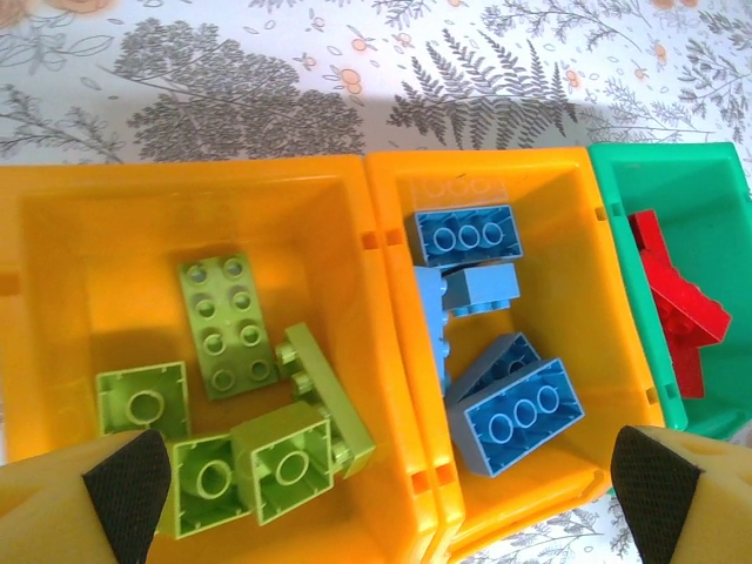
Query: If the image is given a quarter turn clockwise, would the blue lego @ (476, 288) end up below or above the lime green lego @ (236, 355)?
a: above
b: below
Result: b: below
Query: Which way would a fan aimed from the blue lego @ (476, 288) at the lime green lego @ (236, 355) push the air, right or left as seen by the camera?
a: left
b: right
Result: a: left
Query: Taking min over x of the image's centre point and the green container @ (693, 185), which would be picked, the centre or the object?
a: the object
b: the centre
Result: b: the centre
